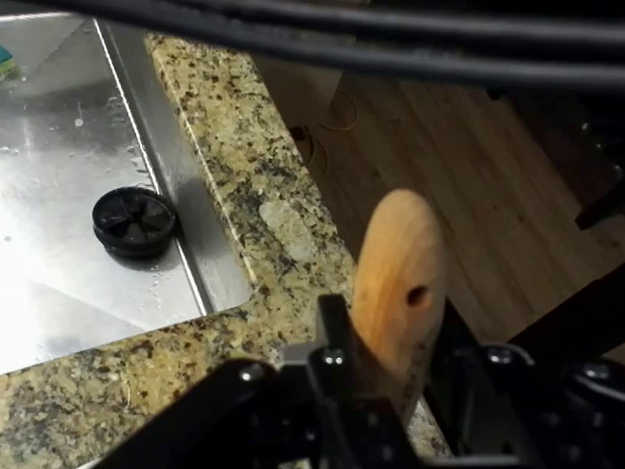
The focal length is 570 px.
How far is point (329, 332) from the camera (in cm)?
14.4
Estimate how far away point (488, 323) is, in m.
1.53
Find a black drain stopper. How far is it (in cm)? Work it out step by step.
Position in the image: (133, 211)
Edge pixels: (93, 222), (175, 222)
Span in the image = 175 − 93 = 82 px
Actual span ≈ 8.4 cm
Distance from the camera = focal length × actual span / span in the image = 570 × 8.4 / 82 = 58.4 cm
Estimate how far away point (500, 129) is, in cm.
187.6
